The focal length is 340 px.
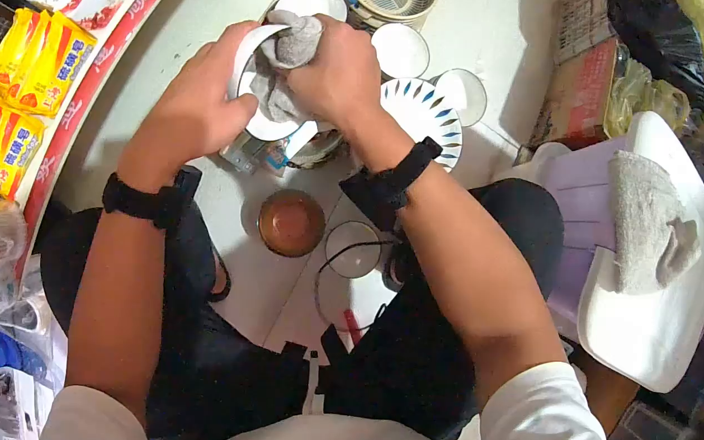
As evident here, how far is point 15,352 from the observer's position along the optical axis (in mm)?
429

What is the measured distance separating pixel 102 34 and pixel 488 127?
84.9 centimetres

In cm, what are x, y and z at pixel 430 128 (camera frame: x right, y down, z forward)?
(14.6, -16.4, 59.8)

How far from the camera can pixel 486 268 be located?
266 mm

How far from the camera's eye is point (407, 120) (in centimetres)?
58.5

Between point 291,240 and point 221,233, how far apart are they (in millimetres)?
194

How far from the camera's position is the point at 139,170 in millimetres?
226

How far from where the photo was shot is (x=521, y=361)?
24.6 centimetres

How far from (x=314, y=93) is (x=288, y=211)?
0.430 meters

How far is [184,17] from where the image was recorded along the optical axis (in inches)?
23.07

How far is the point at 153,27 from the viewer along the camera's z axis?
22.26 inches

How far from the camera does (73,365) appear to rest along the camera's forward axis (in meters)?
0.212

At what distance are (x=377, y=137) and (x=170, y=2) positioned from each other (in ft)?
2.169

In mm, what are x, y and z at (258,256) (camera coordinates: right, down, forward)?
(-218, 86, 787)

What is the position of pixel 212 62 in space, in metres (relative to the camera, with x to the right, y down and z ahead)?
(-0.114, -0.134, 0.251)

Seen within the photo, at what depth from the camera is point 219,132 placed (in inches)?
10.01

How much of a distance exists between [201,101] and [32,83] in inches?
7.53
